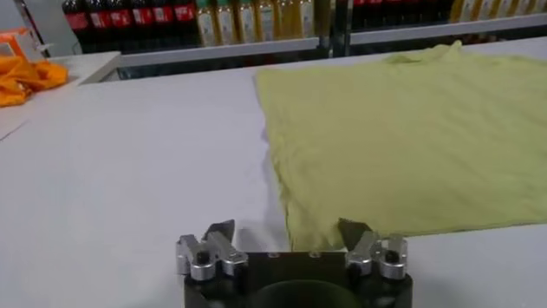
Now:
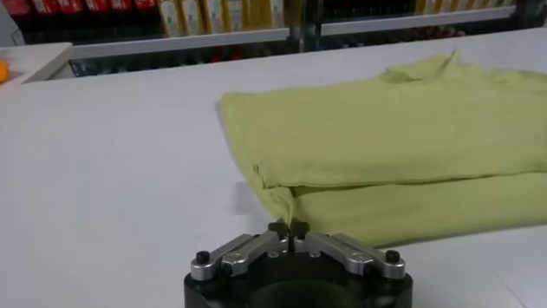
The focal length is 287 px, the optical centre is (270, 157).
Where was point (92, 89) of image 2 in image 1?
[134, 90]
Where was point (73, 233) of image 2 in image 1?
[111, 203]
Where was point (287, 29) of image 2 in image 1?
[317, 39]
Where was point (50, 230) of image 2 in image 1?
[93, 200]
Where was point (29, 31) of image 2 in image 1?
[87, 43]
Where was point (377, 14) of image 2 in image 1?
[409, 22]
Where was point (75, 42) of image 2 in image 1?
[124, 52]
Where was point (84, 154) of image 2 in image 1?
[124, 142]
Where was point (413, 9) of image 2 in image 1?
[447, 17]
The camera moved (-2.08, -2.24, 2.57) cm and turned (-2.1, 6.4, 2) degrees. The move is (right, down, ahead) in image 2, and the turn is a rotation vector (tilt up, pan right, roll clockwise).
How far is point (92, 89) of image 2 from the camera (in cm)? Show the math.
Same point in image 1: (134, 90)
Lens distortion: small
Without the rotation = (134, 90) rotated by (2.1, -6.4, -2) degrees = (88, 80)
Disparity in y = 80 - 89 = -9 px, too small to triangulate
Depth ~ 46.2 cm
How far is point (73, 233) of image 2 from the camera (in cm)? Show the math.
Same point in image 1: (111, 203)
Lens distortion: small
Without the rotation = (111, 203) rotated by (2.1, -6.4, -2) degrees = (69, 202)
Disparity in y = 202 - 233 = -31 px
Pixels from centre = 202 - 157 = 45 px
Depth = (focal length * move down - pixels from centre * move ahead) / disparity = (287 * (-2.24) - 45 * 2.57) / (-31) = (-642.88 - 115.65) / (-31) = -758.53 / (-31) = 24.5 cm
